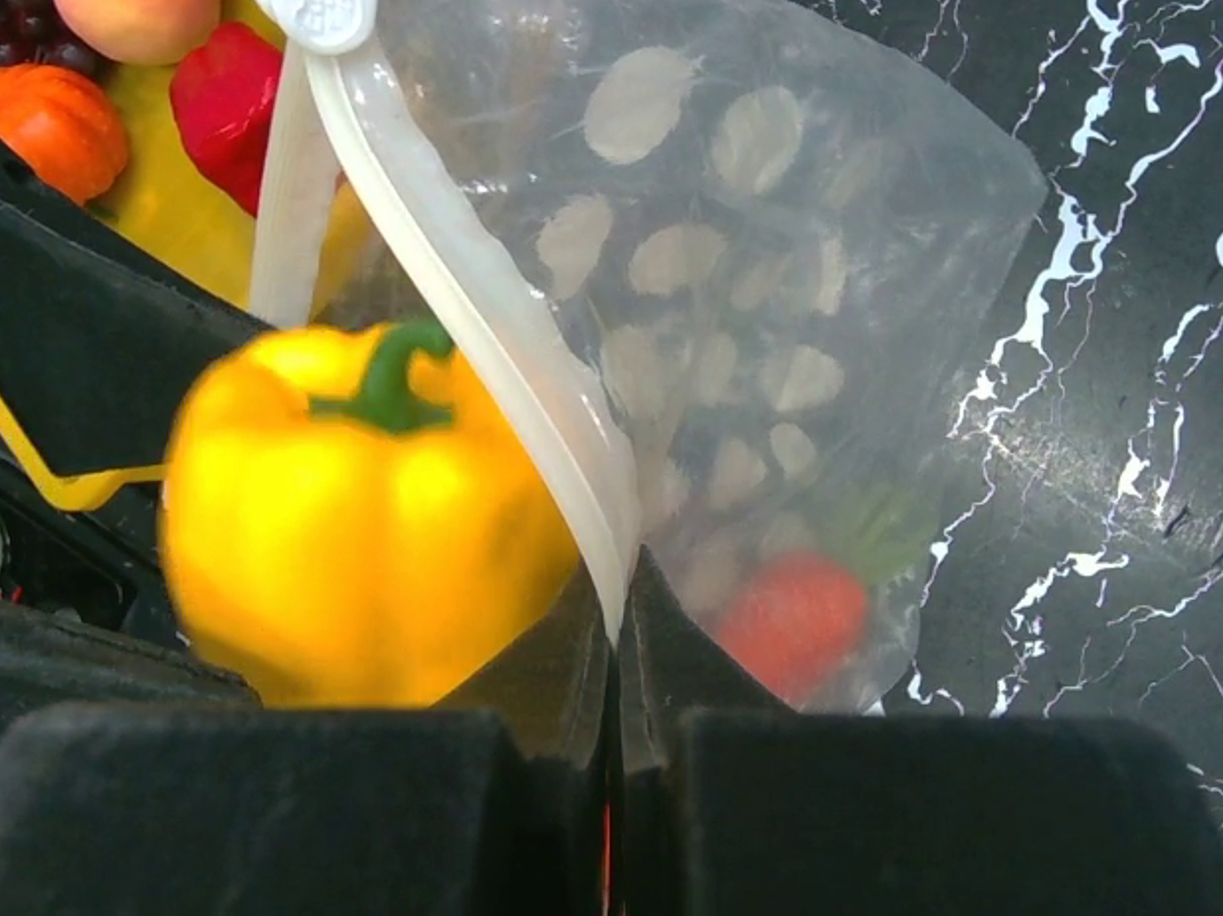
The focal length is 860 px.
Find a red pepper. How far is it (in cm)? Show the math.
Pixel: (226, 76)
Opposite edges: (208, 179), (234, 22)
Span in the image = √((234 - 208)² + (179 - 22)²) = 159 px
Actual span ≈ 7.2 cm
Distance = focal length · actual span / span in the image = 860 · 7.2 / 159 = 38.9 cm
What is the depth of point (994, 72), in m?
0.357
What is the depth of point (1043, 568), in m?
0.345
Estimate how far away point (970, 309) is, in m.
0.356
